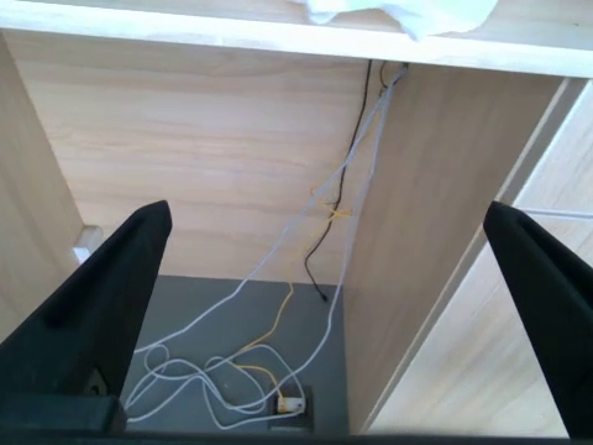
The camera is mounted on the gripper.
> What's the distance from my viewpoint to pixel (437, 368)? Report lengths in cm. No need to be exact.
It's roughly 61 cm from the lens.
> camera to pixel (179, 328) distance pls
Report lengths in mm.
Its depth is about 1108 mm.
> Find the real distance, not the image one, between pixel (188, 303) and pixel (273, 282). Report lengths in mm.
Roughly 250 mm.
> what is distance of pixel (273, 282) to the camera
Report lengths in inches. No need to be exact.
About 48 in from the camera.
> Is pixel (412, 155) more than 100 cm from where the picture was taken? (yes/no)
No
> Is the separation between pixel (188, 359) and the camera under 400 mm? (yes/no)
No
